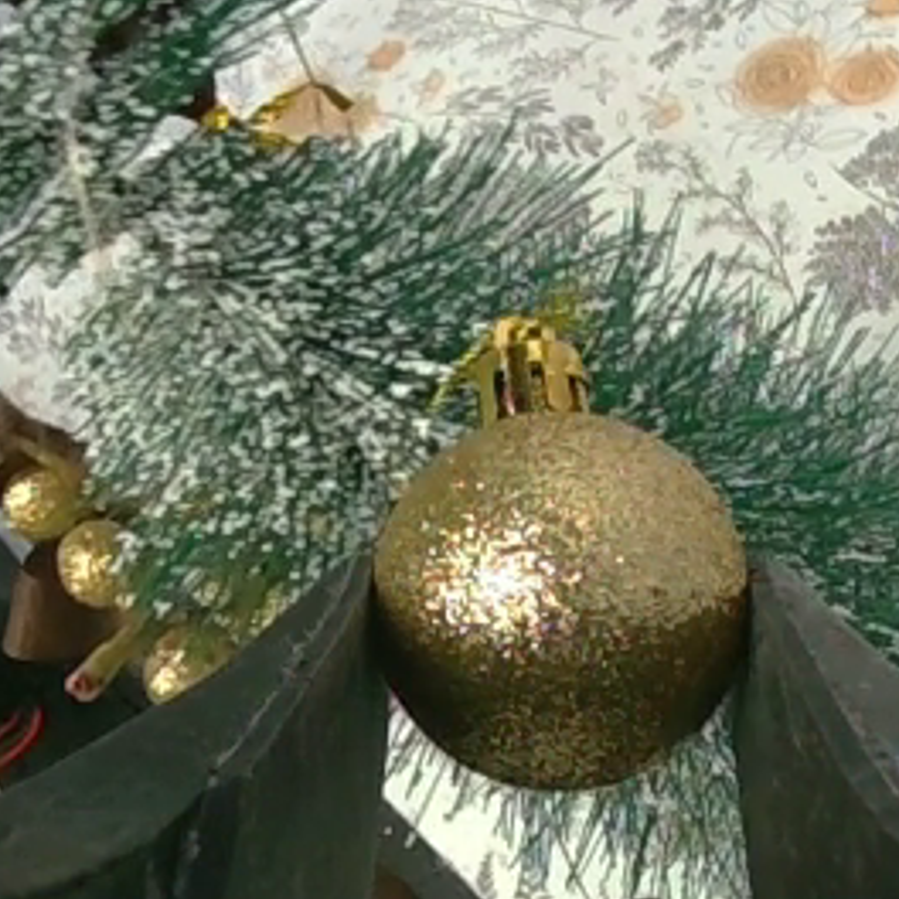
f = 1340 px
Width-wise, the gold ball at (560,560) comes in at 3.5 centimeters.
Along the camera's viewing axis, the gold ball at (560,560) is 12.0 centimeters out.
